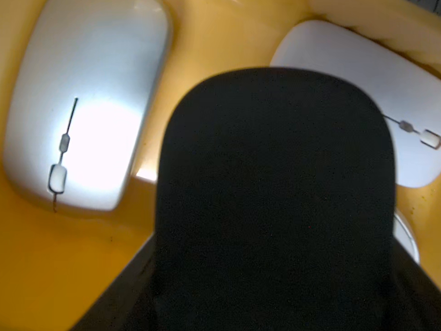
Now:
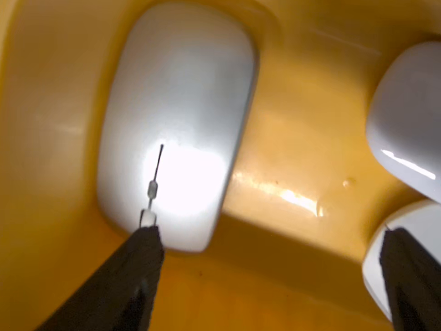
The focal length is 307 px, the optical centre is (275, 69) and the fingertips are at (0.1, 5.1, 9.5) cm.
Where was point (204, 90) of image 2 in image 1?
[120, 51]
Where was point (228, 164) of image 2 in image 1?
[140, 120]
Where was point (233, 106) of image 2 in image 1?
[146, 68]
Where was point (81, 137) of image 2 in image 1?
out of view
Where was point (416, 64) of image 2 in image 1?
[301, 40]
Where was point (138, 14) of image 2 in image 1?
out of view
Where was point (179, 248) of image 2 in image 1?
[88, 206]
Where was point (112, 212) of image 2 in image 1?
[20, 174]
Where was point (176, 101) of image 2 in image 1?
[91, 60]
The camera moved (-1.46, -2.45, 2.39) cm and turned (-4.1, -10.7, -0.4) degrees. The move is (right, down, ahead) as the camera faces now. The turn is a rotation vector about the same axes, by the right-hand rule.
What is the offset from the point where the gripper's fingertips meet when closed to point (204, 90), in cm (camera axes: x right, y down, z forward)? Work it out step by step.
Same point in image 1: (120, 51)
Lens distortion: small
Corrected for the turn = (120, 51) rotated by (4.1, 10.7, 0.4) degrees = (186, 30)
Disparity in y = 30 - 90 = -60 px
Pixels from centre = 30 - 69 = -39 px
Depth = (focal length * move down - pixels from centre * move ahead) / disparity = (307 * (-2.45) - (-39) * 2.39) / (-60) = (-752.15 - (-93.21)) / (-60) = -658.94 / (-60) = 11.0 cm
Right of the camera = (x - centre x) * depth / focal length = (204 - 275) * 11.0 / 307 = -2.5 cm
Down from the camera = (y - centre y) * depth / focal length = (90 - 69) * 11.0 / 307 = 0.8 cm
Offset = (right, down, depth) - fingertips = (-2.5, 0.8, 11.0) - (0.1, 5.1, 9.5) = (-2.6, -4.3, 1.5) cm
Between the fingers? no
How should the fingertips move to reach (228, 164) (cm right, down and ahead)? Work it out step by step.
Same point in image 1: (140, 120)
Lens distortion: small
Corrected for the turn = (140, 120) rotated by (4.1, 10.7, 0.4) degrees = (205, 95)
Disparity in y = 95 - 164 = -69 px
Pixels from centre = 95 - 69 = 26 px
Depth = (focal length * move down - pixels from centre * move ahead) / disparity = (307 * (-2.45) - 26 * 2.39) / (-69) = (-752.15 - 62.14) / (-69) = -814.29 / (-69) = 11.8 cm
Right of the camera ~ -1.8 cm
Down from the camera ~ 3.4 cm
Offset = (right, down, depth) - fingertips = (-1.8, 3.4, 11.8) - (0.1, 5.1, 9.5) = (-1.9, -1.7, 2.3) cm
Between the fingers? no
